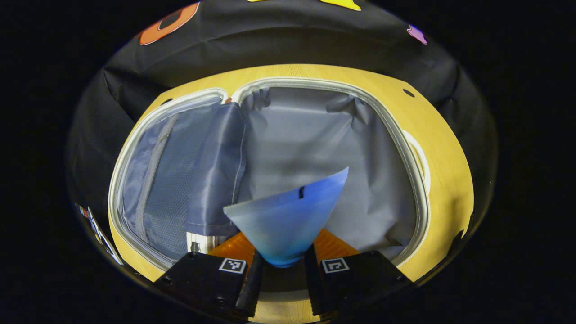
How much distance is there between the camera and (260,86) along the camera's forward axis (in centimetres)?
17.8

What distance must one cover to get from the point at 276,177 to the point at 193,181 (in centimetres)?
9.5

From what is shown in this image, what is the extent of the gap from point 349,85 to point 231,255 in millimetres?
270

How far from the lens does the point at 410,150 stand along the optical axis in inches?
4.85

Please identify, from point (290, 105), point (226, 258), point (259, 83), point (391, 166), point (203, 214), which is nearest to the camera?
point (226, 258)

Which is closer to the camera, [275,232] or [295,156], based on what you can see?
[275,232]

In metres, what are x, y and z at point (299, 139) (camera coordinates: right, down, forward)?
(0.016, -0.037, 0.194)

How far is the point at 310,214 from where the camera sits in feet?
0.236

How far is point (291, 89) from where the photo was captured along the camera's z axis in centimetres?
19.0

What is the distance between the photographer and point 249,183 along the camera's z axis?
15.5 cm

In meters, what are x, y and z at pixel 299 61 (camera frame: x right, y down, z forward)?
(0.037, -0.361, 0.336)

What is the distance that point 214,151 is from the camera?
0.384ft

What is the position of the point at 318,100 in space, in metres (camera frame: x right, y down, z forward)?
(0.049, -0.115, 0.206)

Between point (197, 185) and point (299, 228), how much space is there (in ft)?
0.288

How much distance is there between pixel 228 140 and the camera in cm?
13.0

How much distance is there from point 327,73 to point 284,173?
0.371m

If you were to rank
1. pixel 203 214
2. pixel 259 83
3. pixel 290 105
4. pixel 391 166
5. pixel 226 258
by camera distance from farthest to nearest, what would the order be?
pixel 290 105
pixel 259 83
pixel 391 166
pixel 203 214
pixel 226 258

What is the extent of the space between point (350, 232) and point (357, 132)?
0.541ft

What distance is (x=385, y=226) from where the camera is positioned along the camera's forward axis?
0.135m

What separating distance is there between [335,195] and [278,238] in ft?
0.149

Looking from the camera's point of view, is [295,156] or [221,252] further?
[295,156]

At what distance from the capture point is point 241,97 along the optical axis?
16.0 cm

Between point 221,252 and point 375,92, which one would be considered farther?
point 375,92
